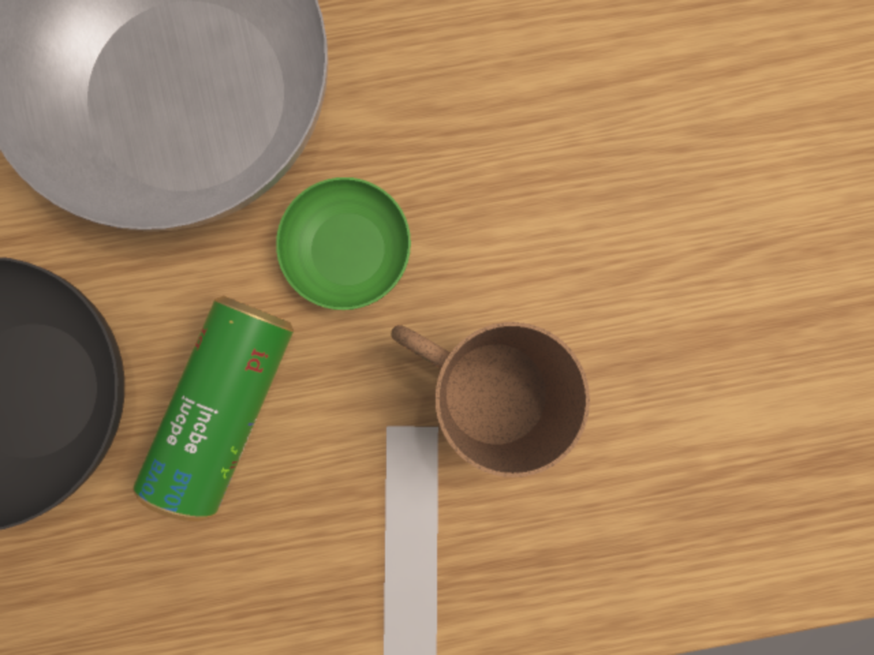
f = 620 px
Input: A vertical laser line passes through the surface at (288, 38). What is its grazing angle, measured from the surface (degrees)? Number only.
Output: 52
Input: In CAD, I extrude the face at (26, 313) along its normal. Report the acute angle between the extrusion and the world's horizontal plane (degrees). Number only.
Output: 57
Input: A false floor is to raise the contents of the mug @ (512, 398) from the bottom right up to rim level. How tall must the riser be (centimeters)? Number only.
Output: 9
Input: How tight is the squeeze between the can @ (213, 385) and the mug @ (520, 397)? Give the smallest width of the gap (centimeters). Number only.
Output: 7
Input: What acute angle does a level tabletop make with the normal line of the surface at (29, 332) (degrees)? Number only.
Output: 90
